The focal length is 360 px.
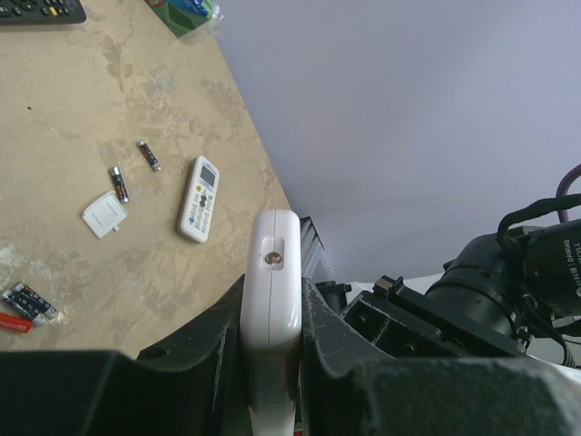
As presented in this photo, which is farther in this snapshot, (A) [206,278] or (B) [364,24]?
(B) [364,24]

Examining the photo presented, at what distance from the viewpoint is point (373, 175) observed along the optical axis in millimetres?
767

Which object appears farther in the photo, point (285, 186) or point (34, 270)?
point (285, 186)

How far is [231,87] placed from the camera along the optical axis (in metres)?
0.695

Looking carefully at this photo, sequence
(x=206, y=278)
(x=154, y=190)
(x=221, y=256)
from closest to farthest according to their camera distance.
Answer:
(x=154, y=190) → (x=206, y=278) → (x=221, y=256)

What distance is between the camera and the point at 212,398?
6.8 cm

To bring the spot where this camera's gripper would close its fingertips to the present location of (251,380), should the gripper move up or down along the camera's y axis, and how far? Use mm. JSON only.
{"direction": "down", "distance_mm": 21}

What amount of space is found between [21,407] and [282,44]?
763mm

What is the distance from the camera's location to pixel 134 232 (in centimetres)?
42.0

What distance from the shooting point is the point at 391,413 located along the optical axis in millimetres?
30

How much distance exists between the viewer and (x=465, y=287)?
221mm

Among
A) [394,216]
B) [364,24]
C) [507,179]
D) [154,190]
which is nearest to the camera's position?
[154,190]

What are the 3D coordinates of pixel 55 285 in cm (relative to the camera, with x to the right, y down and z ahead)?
(-22.5, 6.1, 32.7)

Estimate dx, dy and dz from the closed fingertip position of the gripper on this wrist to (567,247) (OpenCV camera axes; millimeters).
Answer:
(164, -9, 52)

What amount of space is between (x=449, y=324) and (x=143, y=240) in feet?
1.186

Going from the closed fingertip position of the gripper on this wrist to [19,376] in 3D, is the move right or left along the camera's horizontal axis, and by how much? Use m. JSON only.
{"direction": "left", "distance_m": 0.017}

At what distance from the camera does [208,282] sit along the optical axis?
1.683ft

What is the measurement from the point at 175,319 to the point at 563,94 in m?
0.720

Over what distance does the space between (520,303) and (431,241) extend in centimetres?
59.2

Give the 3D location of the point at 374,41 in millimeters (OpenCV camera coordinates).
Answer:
(145, -333, 651)

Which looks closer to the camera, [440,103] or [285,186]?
[440,103]

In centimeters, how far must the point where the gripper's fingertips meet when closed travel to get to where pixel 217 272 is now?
40.8

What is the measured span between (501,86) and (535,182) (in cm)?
19.9

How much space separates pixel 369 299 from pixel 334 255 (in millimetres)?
692

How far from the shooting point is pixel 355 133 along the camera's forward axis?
738 millimetres

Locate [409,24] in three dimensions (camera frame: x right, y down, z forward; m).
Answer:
(0.202, -0.349, 0.622)

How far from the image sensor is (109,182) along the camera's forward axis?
40.3cm
